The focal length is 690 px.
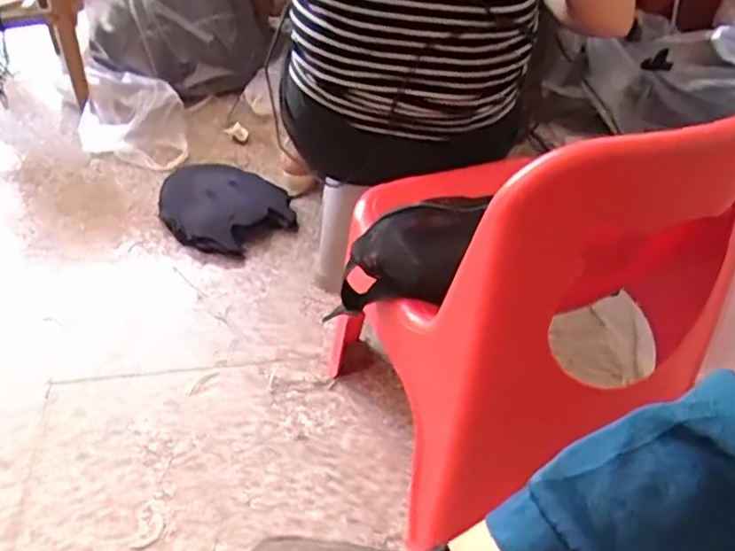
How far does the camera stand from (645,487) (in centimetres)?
30.6

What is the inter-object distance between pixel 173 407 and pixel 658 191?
2.470ft

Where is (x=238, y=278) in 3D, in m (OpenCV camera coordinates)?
(-0.231, 0.006, 1.244)

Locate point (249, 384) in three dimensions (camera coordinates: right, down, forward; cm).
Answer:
(-18.1, 16.8, 106.7)

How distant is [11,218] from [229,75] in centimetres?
62.7

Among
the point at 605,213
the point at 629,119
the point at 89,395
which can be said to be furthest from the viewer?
the point at 629,119

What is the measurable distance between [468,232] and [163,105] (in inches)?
39.54

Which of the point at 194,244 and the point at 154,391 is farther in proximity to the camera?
the point at 194,244

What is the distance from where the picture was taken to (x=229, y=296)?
1.210m

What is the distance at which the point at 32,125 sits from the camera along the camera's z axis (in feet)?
5.418

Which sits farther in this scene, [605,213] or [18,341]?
[18,341]

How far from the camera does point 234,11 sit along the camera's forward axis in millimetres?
1740

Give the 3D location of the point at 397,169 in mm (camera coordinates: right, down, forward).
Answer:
(48, -169, 1110)

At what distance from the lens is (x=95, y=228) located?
135.7 cm

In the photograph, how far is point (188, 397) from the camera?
1.048 meters

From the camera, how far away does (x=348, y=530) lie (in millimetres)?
898

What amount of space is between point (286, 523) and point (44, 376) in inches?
17.94

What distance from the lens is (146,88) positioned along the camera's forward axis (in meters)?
1.617

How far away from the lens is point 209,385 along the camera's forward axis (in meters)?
1.065

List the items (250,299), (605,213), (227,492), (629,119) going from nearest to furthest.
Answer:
1. (605,213)
2. (227,492)
3. (250,299)
4. (629,119)

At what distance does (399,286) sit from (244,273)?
0.550m

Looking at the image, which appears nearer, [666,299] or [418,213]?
[418,213]

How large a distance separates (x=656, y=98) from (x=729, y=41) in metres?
0.177
